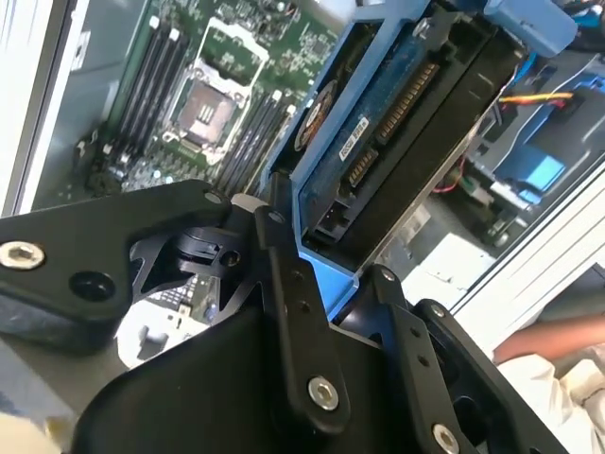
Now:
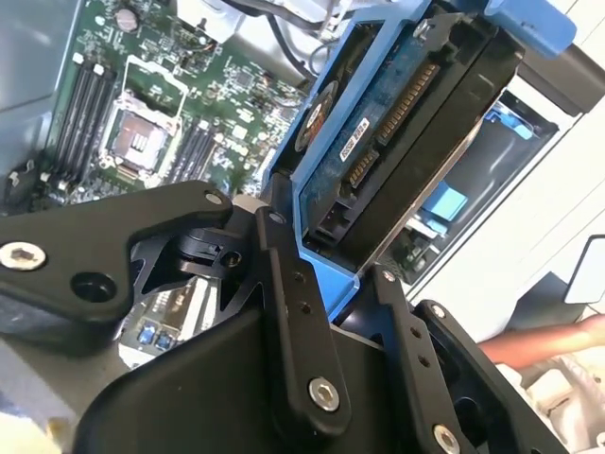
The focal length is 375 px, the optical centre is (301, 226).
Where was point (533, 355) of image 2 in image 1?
[566, 345]
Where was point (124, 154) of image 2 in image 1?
[189, 126]
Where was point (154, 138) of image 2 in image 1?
[222, 110]
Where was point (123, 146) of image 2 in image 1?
[189, 117]
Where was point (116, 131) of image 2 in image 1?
[183, 102]
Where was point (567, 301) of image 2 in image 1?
out of view
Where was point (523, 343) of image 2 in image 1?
[556, 333]
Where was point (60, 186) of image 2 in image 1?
[123, 159]
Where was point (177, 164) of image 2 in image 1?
[242, 137]
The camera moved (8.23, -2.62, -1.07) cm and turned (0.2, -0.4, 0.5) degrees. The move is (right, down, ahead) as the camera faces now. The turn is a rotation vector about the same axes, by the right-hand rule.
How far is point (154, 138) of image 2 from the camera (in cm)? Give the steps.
Same point in image 1: (222, 110)
Lens distortion: small
Corrected for the turn = (222, 110) rotated by (-0.2, 0.4, -0.5) degrees = (224, 112)
Parallax in x = 224 - 154 = 70 px
Pixels from centre = 224 - 301 = -77 px
Depth = (focal length · move right - pixels from centre · move ahead) / parallax = (375 · 8.23 - (-77) · (-1.07)) / 70 = (3086.25 - 82.39) / 70 = 3003.86 / 70 = 42.9 cm
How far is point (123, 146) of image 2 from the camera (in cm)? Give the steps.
Same point in image 1: (189, 117)
Lens distortion: small
Corrected for the turn = (189, 117) rotated by (-0.2, 0.4, -0.5) degrees = (191, 120)
Parallax in x = 191 - 123 = 68 px
Pixels from centre = 191 - 301 = -110 px
Depth = (focal length · move right - pixels from centre · move ahead) / parallax = (375 · 8.23 - (-110) · (-1.07)) / 68 = (3086.25 - 117.7) / 68 = 2968.55 / 68 = 43.7 cm
